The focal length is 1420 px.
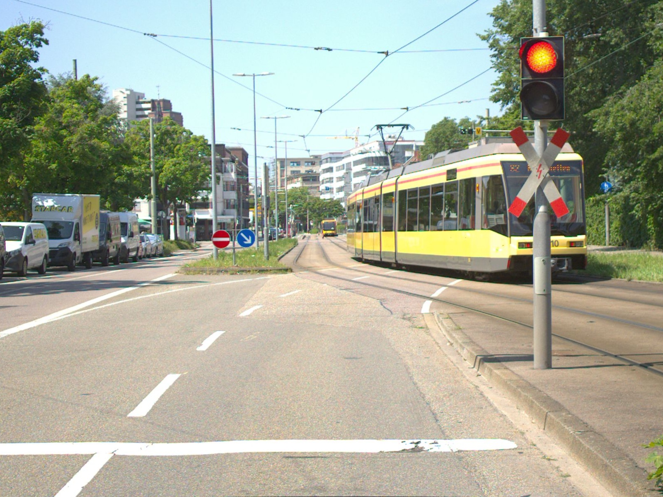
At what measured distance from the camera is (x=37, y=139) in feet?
178

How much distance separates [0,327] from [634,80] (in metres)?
38.4

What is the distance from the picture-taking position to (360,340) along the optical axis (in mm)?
17963

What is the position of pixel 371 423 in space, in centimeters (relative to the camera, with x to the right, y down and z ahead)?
(30, 131, 1071)

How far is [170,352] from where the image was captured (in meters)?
16.7

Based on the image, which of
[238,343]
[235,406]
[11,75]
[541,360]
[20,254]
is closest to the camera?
[235,406]

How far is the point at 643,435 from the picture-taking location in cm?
892

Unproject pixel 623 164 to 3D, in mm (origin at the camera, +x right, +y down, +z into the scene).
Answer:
(13229, -3781, 64162)

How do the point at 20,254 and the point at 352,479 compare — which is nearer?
the point at 352,479

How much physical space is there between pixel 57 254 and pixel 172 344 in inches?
1398

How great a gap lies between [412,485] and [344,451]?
3.62 ft

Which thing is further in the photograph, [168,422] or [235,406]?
[235,406]

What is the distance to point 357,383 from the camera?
1325cm

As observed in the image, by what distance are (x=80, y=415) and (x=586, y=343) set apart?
6969 mm

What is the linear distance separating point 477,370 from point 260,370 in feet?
7.30

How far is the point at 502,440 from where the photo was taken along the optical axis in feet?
32.4

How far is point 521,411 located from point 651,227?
51.8 metres

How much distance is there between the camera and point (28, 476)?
8535 mm

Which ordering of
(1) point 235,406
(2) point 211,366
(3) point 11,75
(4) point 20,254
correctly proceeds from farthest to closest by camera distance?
(3) point 11,75 → (4) point 20,254 → (2) point 211,366 → (1) point 235,406

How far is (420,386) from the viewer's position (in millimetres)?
12944

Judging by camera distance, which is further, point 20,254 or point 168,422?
point 20,254

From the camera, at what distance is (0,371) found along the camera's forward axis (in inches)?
585

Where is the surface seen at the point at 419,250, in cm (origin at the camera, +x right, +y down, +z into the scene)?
(267, 7, 4286)
